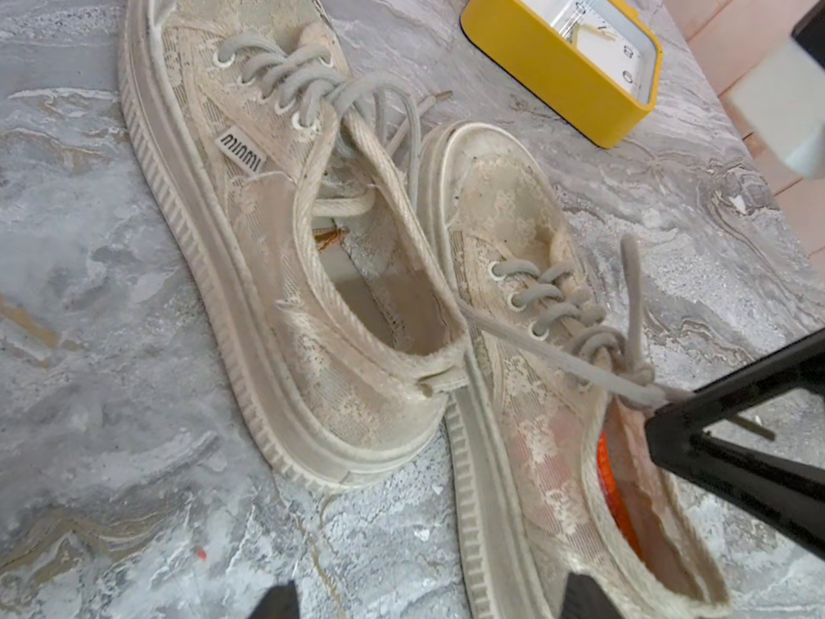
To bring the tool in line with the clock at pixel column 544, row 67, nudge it right.
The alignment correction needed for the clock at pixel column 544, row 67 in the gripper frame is 7.6 cm right and 4.6 cm up.
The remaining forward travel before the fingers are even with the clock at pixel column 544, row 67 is 33.1 cm.
